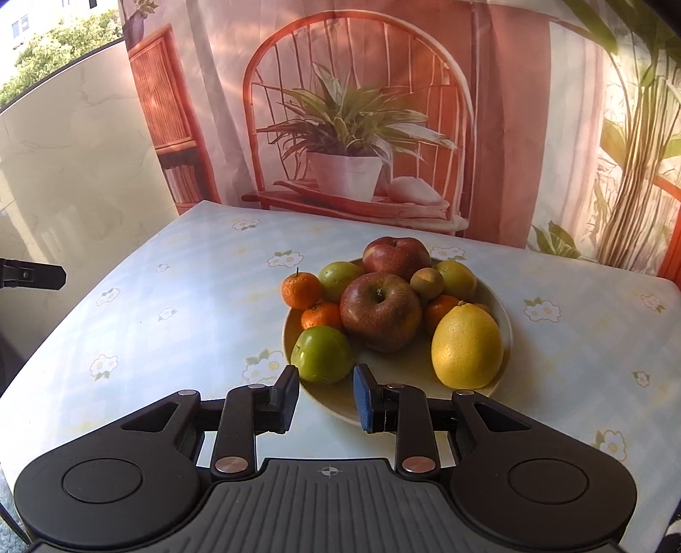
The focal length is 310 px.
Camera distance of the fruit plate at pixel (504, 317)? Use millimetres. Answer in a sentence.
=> Measured from the camera, the fruit plate at pixel (504, 317) is 248 millimeters away.
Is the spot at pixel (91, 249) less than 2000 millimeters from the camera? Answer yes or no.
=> yes
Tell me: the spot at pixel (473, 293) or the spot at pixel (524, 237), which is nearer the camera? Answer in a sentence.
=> Of the two, the spot at pixel (473, 293) and the spot at pixel (524, 237), the one nearest the camera is the spot at pixel (473, 293).
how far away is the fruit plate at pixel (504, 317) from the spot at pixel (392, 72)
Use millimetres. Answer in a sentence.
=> From the spot at pixel (392, 72) to the fruit plate at pixel (504, 317) it is 370 millimeters.
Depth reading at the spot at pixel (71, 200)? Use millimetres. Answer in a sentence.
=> Along the camera's viewing axis, the spot at pixel (71, 200) is 748 millimeters out.
